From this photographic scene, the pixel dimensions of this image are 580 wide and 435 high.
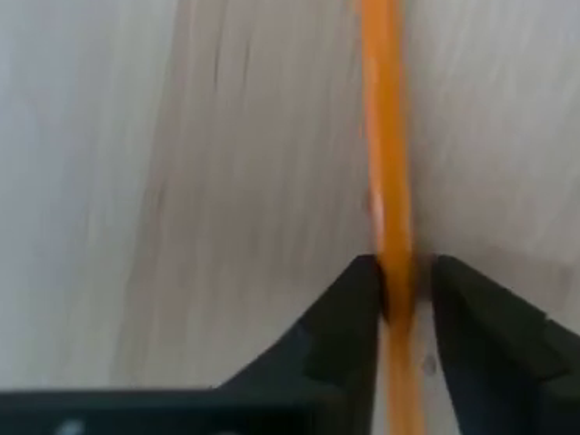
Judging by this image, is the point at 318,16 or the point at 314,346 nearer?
the point at 314,346

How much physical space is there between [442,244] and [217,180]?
0.047 m

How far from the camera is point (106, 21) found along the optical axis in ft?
0.340

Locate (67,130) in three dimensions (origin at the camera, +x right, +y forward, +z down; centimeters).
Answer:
(-4.5, 10.9, -1.8)

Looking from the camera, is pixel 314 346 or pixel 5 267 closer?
pixel 314 346

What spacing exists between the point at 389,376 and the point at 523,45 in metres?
0.069

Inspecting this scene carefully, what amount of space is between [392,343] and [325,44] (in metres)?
0.059

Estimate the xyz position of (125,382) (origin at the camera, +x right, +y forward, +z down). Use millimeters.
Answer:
(-35, 118, 36)

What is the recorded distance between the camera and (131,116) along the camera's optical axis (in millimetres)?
106

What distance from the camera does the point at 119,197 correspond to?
0.361ft

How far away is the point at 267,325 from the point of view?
0.107 meters

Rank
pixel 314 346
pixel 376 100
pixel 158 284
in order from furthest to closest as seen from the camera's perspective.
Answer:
pixel 158 284
pixel 376 100
pixel 314 346

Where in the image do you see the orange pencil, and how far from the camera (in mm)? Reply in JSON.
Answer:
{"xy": [382, 150], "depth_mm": 91}

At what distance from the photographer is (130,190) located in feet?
0.358

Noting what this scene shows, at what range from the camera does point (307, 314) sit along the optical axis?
0.076m

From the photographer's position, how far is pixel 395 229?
93 mm

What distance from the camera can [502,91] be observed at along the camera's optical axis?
91 mm

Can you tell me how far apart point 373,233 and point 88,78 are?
2.57 inches
